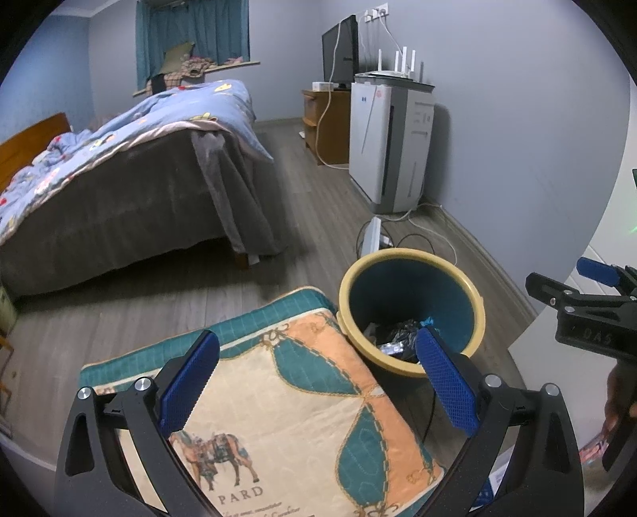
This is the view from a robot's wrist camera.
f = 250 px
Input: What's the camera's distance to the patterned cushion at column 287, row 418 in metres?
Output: 0.270m
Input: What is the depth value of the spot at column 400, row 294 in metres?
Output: 0.511m
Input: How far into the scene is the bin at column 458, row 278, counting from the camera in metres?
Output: 0.410m
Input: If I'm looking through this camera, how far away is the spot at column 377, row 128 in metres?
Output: 0.838m
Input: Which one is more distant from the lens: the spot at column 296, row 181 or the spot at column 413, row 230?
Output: the spot at column 296, row 181
